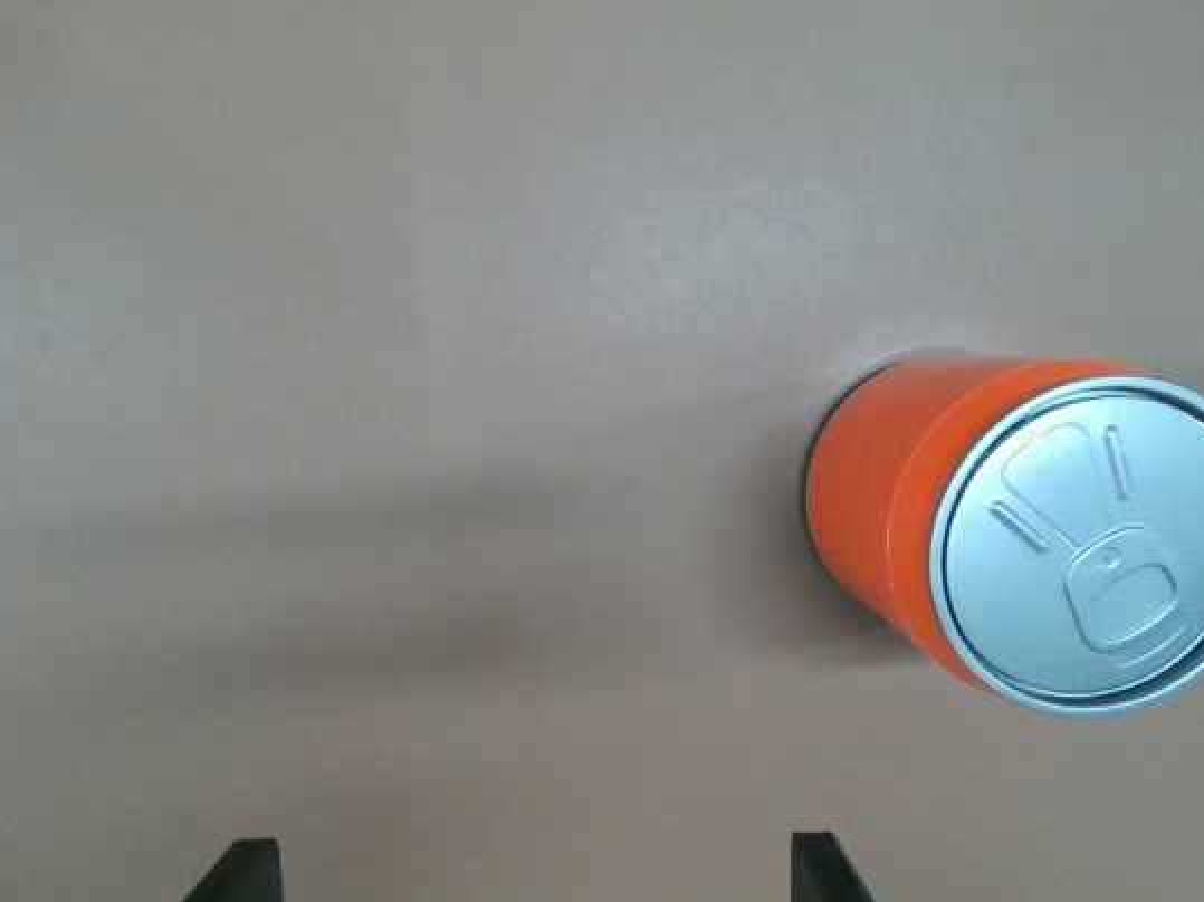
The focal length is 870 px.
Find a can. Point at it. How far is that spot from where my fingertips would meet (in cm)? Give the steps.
Where the fingertips would meet: pixel (538, 847), depth ≈ 16.4 cm
Can: pixel (1053, 519), depth ≈ 40.1 cm
Ahead = object depth - fingertip depth = 40.1 - 16.4 = 23.7 cm
Right of the fingertips ≈ 22.4 cm
Down from the fingertips ≈ -6.6 cm
Total distance = √(ahead² + right² + down²) = √(23.7² + 22.4² + (-6.6)²) = 33.3 cm
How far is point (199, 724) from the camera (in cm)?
63.0
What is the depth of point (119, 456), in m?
0.589
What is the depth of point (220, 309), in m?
0.570
